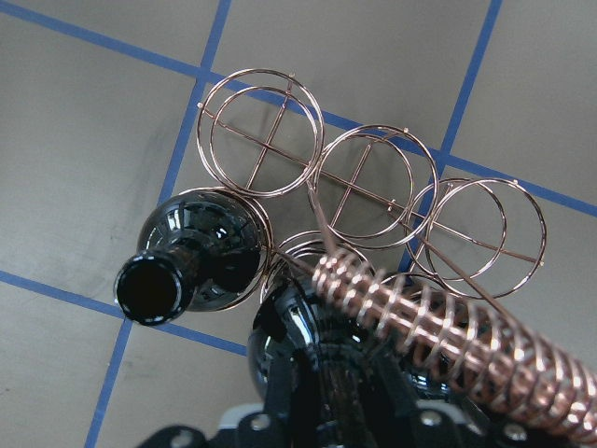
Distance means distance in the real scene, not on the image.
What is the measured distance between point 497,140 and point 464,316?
297 millimetres

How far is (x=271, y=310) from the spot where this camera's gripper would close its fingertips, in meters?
0.053

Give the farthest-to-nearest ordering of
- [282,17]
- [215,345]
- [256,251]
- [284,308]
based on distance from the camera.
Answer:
1. [215,345]
2. [282,17]
3. [256,251]
4. [284,308]

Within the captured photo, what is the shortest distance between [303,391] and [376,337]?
42 millimetres

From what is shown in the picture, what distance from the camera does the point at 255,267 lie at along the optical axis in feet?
0.840

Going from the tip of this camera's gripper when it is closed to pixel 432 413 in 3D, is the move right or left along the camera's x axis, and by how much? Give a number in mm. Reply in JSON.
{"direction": "right", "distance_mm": 23}

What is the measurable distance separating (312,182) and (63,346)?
0.289 meters

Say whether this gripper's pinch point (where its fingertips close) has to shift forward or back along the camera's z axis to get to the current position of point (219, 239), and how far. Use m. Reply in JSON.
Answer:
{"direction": "forward", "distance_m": 0.070}

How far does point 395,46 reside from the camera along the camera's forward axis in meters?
0.397

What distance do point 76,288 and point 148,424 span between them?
0.500 feet

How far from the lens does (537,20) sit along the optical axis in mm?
399

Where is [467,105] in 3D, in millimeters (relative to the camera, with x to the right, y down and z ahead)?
(154, -109, 405)

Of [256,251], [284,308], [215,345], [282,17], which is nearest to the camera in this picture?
[284,308]

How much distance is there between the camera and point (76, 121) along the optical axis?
1.297 feet

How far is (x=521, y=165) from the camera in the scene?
0.413 meters

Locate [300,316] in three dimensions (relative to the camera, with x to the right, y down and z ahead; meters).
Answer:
(-0.001, 0.042, 0.189)

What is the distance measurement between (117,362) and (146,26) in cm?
31.9

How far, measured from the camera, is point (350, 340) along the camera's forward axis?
0.567 feet

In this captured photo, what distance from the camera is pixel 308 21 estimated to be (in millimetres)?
392

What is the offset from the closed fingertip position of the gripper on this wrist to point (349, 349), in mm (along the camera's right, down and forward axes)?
(7, -11, 7)

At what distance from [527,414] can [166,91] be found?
0.370 m

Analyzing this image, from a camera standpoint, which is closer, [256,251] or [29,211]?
[256,251]

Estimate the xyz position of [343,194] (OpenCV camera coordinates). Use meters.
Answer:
(0.037, -0.025, 0.409)

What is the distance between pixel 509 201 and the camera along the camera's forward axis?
1.364 ft

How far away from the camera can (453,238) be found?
0.417 metres

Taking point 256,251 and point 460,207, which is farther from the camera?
point 460,207

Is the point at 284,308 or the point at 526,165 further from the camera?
the point at 526,165
